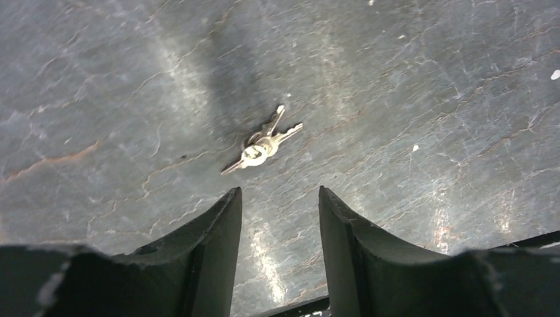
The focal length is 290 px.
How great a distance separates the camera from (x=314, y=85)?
0.536 feet

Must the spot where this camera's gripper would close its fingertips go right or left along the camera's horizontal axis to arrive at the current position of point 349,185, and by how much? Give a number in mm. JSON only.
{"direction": "right", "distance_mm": 47}

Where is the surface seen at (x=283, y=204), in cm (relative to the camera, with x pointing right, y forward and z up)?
(-0.1, 19.9, -3.1)

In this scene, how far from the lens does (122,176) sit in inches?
6.80

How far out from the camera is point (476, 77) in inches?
6.87

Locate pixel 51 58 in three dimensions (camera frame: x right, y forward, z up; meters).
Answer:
(-0.114, 0.139, 0.050)

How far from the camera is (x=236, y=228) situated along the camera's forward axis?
12.3 centimetres

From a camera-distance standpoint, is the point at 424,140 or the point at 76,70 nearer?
the point at 76,70

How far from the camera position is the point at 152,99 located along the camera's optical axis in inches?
6.09

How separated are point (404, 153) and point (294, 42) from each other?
0.341 ft

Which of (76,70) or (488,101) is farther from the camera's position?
(488,101)

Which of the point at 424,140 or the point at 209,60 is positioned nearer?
the point at 209,60

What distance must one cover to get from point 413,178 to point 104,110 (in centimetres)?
20.0

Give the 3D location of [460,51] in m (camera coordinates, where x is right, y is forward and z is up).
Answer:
(0.103, 0.166, 0.063)

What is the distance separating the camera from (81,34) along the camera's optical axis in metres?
0.136

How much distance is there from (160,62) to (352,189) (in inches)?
5.62

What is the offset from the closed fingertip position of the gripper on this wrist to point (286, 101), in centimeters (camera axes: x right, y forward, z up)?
(0.3, 1.6, 5.2)

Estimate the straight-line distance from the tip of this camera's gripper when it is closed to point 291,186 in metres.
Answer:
0.044

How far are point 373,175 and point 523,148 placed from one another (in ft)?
0.373

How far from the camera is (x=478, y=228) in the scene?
0.782 feet

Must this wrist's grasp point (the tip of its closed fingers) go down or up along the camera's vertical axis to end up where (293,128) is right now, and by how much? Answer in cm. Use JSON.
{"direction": "up", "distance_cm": 3.7}

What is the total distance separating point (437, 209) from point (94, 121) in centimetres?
24.0

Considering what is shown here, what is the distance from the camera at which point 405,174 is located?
7.91 inches

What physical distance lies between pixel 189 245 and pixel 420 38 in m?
0.159

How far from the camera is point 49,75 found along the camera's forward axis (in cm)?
14.2
